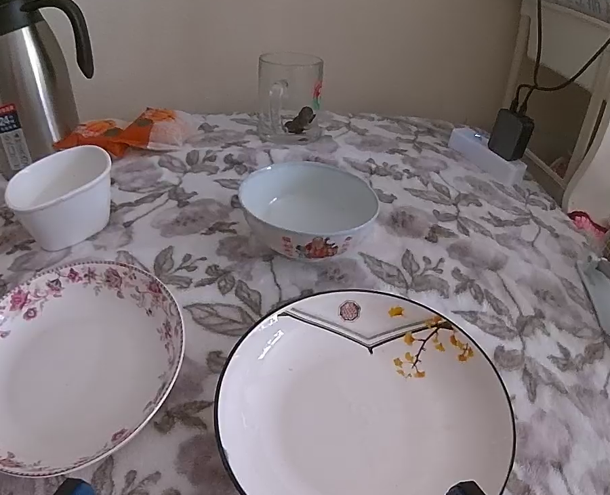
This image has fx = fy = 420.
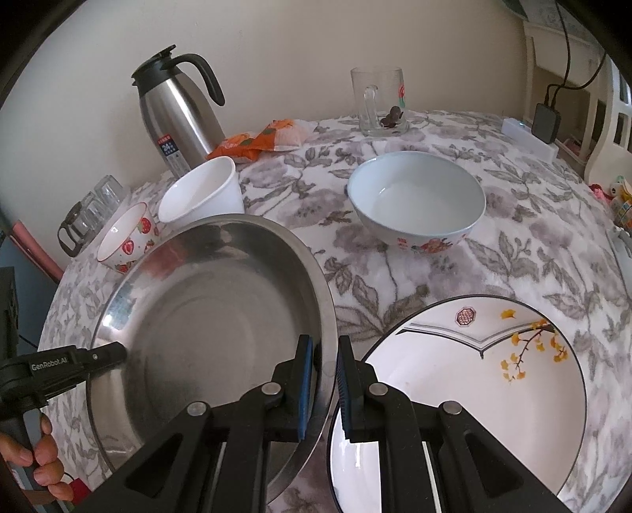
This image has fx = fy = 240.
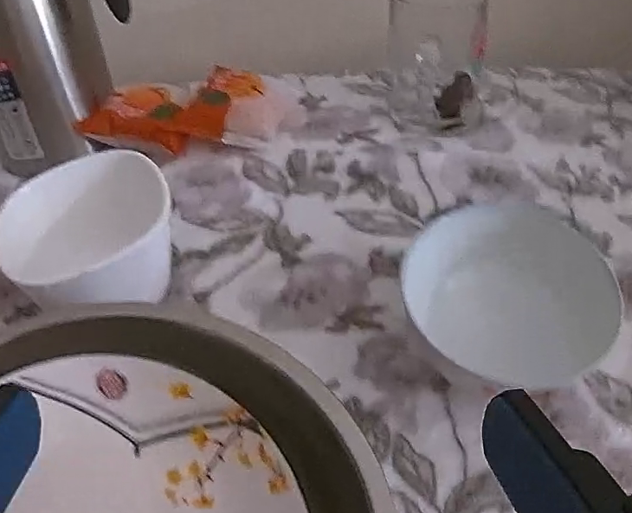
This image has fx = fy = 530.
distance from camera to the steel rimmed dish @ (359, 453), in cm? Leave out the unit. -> 18.2
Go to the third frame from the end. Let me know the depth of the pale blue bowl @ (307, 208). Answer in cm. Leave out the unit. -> 37.9
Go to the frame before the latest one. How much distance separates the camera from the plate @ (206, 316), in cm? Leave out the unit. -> 18.1
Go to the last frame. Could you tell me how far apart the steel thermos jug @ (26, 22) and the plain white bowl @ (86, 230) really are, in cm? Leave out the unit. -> 17.8
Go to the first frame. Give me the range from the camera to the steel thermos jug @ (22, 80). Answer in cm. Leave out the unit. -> 40.6
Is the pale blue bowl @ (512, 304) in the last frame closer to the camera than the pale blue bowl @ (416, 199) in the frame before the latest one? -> no
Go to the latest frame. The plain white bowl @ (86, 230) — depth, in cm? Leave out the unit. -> 34.6
